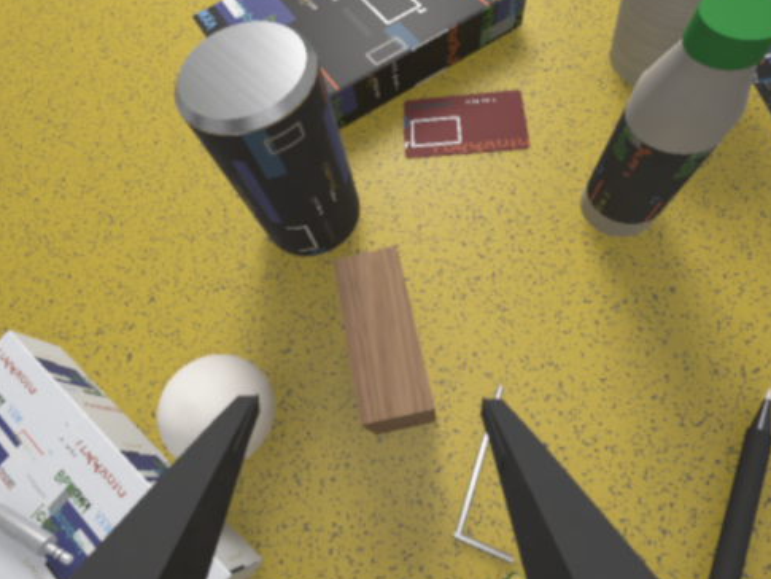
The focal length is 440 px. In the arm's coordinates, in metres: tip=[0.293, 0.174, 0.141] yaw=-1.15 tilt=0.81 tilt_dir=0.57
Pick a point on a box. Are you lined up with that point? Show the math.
Box: at (24, 463)
Spot straight below the gripper: (399, 433)
Gap right in the picture ≈ -0.183 m
Gap up in the picture ≈ -0.018 m
Picture right, in the arm's axes = (cos(yaw), sin(yaw)) = (cos(-1.15), sin(-1.15)) = (0.408, -0.913)
Picture up, in the arm's axes = (-sin(yaw), cos(yaw)) = (0.913, 0.408)
Move = gap right × picture right + gap up × picture up = -0.183 × (0.408, -0.913) + (-0.018) × (0.913, 0.408) = (-0.091, 0.160) m
New position = tip + move = (0.293, 0.174) + (-0.091, 0.160) = (0.202, 0.334) m
Distance to move = √((-0.091)² + 0.160²) = 0.184 m
Lined up (within 0.02 m)? 0.184 ≥ 0.02, so no
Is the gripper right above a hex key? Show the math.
Hex key: at (468, 500)
Spot straight below the gripper: (399, 433)
Gap right in the picture ≈ 0.034 m
Gap up in the picture ≈ -0.032 m
Picture right, in the arm's axes = (cos(yaw), sin(yaw)) = (cos(-1.15), sin(-1.15)) = (0.408, -0.913)
Picture up, in the arm's axes = (-sin(yaw), cos(yaw)) = (0.913, 0.408)
Move = gap right × picture right + gap up × picture up = 0.034 × (0.408, -0.913) + (-0.032) × (0.913, 0.408) = (-0.015, -0.044) m
New position = tip + move = (0.293, 0.174) + (-0.015, -0.044) = (0.278, 0.130) m
Distance to move = √((-0.015)² + (-0.044)²) = 0.046 m
Lined up (within 0.02 m)? 0.046 ≥ 0.02, so no
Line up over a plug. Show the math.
Plug: at (23, 530)
Spot straight below the gripper: (399, 433)
Gap right in the picture ≈ -0.166 m
Gap up in the picture ≈ -0.046 m
Picture right, in the arm's axes = (cos(yaw), sin(yaw)) = (cos(-1.15), sin(-1.15)) = (0.408, -0.913)
Picture up, in the arm's axes = (-sin(yaw), cos(yaw)) = (0.913, 0.408)
Move = gap right × picture right + gap up × picture up = -0.166 × (0.408, -0.913) + (-0.046) × (0.913, 0.408) = (-0.110, 0.133) m
New position = tip + move = (0.293, 0.174) + (-0.110, 0.133) = (0.183, 0.307) m
Distance to move = √((-0.110)² + 0.133²) = 0.173 m
Lined up to begin with (within 0.02 m)? 0.173 ≥ 0.02, so no
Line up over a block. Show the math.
Block: at (383, 342)
Spot straight below the gripper: (399, 433)
Gap right in the picture ≈ -0.002 m
Gap up in the picture ≈ 0.036 m
Picture right, in the arm's axes = (cos(yaw), sin(yaw)) = (cos(-1.15), sin(-1.15)) = (0.408, -0.913)
Picture up, in the arm's axes = (-sin(yaw), cos(yaw)) = (0.913, 0.408)
Move = gap right × picture right + gap up × picture up = -0.002 × (0.408, -0.913) + 0.036 × (0.913, 0.408) = (0.032, 0.017) m
New position = tip + move = (0.293, 0.174) + (0.032, 0.017) = (0.325, 0.191) m
Distance to move = √(0.032² + 0.017²) = 0.036 m
Lined up to begin with (within 0.02 m)? 0.036 ≥ 0.02, so no
